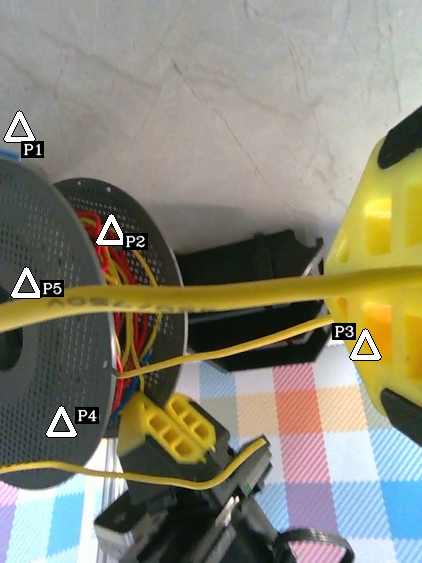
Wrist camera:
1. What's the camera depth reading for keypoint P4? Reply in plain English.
About 186mm.
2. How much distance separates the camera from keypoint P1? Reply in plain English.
I'd estimate 221mm.
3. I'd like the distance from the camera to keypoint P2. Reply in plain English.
Around 220mm.
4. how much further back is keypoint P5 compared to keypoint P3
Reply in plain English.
Close to 113mm.
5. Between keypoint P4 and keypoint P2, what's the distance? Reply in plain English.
About 116mm, straight-line.
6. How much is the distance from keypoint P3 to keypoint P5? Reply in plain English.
roughly 174mm
